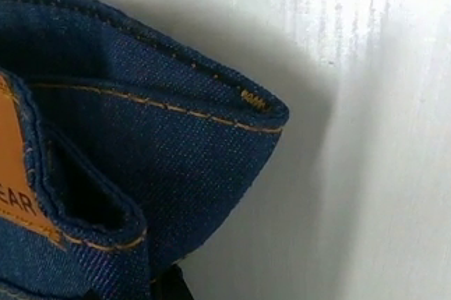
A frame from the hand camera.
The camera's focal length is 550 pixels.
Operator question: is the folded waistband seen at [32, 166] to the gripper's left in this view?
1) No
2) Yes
2) Yes
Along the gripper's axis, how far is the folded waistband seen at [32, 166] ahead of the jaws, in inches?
0.6 in
